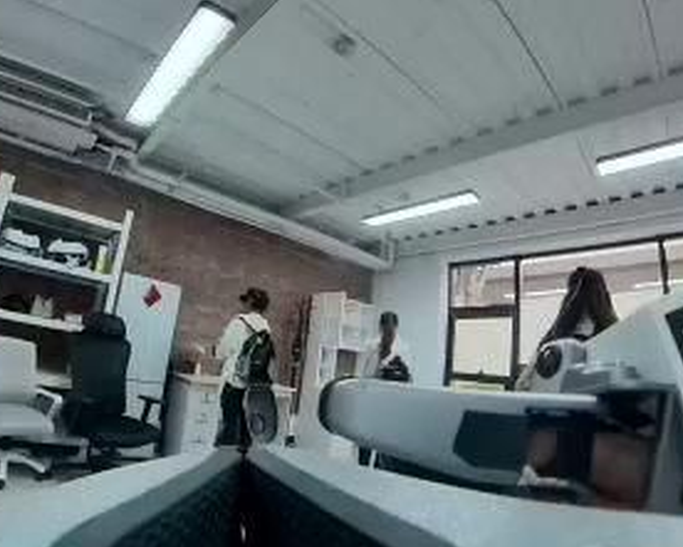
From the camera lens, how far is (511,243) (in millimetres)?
5129

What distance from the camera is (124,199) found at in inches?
129.50

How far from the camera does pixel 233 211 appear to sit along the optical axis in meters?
3.928

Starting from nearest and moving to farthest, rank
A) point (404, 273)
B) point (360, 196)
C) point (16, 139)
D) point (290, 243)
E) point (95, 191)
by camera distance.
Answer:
point (16, 139), point (95, 191), point (360, 196), point (290, 243), point (404, 273)

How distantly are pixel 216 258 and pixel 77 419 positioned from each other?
8.284 ft

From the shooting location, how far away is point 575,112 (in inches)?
99.48

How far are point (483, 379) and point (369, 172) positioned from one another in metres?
3.182

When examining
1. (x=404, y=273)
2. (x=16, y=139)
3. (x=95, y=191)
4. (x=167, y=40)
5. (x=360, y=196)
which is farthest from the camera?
(x=404, y=273)

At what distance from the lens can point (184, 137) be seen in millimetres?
3184

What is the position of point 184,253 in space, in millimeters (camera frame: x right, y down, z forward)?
(-1669, -215, 3750)

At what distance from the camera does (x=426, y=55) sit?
2.232 m

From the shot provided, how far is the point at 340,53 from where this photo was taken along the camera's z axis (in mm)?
2224

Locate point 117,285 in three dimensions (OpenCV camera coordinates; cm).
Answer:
(-173.5, 10.5, 256.7)

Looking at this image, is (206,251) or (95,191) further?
(206,251)

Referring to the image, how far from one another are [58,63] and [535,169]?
171.01 inches

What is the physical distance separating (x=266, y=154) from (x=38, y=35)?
2239 mm

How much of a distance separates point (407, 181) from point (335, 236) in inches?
84.92

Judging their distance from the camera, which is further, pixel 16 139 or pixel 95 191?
pixel 95 191

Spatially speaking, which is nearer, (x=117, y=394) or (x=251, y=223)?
(x=117, y=394)

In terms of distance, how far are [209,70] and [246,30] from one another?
1.497ft

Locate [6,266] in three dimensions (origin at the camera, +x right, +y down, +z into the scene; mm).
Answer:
(-2772, -53, 2322)

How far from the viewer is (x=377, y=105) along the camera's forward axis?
9.067 feet

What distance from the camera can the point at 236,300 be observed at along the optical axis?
419.6 centimetres
